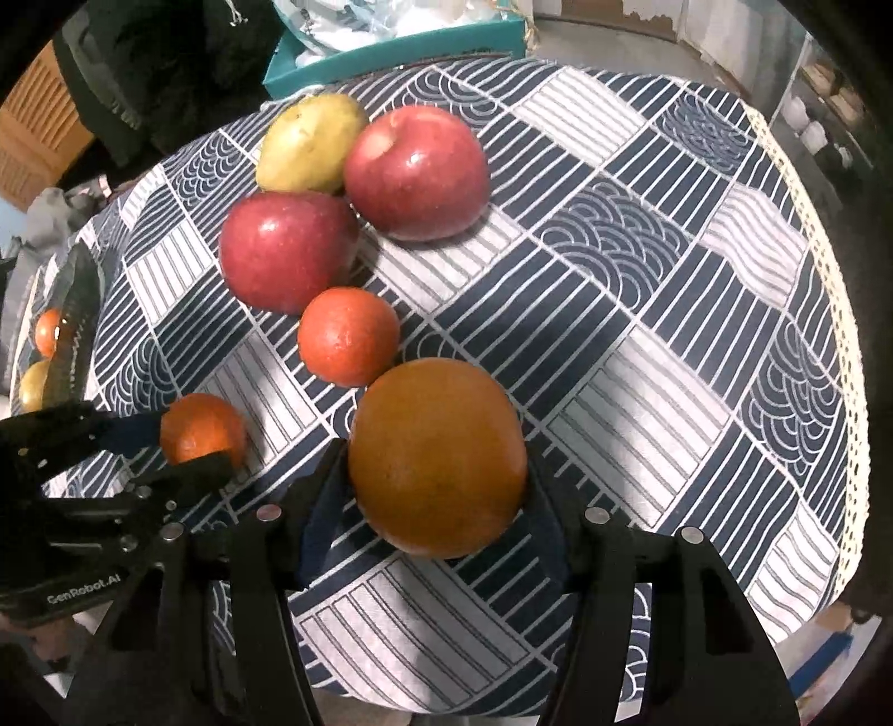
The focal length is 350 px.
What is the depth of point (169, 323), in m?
0.19
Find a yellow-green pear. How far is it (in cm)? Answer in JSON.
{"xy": [310, 142], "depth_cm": 15.1}
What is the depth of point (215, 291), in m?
0.20
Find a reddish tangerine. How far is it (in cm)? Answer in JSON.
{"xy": [349, 334], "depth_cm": 13.1}
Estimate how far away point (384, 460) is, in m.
0.09
